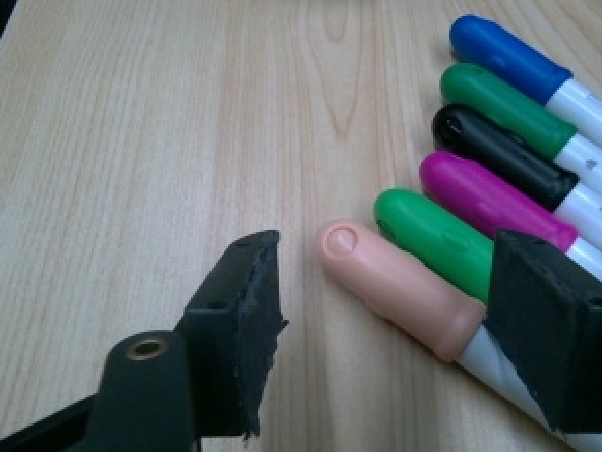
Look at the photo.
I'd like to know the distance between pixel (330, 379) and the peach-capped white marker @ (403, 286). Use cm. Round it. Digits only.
3
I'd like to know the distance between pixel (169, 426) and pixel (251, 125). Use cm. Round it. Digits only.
12
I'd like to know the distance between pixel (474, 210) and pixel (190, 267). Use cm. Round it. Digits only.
8
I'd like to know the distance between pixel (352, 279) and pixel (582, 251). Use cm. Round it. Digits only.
6
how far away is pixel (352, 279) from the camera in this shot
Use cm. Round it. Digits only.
11
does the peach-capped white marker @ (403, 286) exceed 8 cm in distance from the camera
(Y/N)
Y
